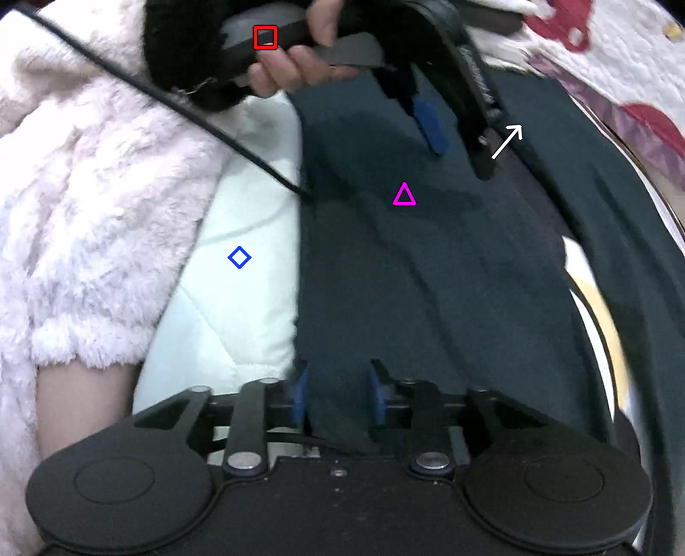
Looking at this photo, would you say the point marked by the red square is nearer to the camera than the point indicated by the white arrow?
yes
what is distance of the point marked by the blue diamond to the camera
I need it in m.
~0.18 metres
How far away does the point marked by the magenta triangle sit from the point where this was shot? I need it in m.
~0.22 metres
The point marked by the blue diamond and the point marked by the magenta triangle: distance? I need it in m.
~0.13 metres
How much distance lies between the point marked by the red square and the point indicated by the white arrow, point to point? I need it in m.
~0.26 metres
